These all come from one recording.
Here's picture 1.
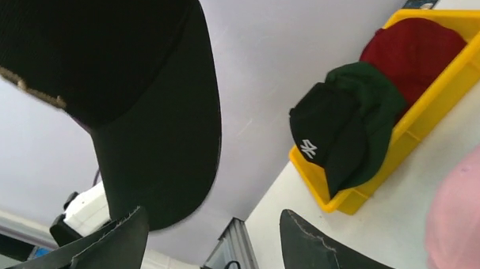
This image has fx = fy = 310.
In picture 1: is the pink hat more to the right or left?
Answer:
Right.
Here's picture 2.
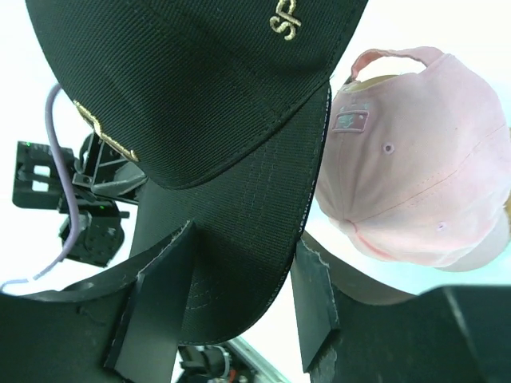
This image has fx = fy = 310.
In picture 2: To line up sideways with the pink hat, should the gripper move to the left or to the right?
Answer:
Right.
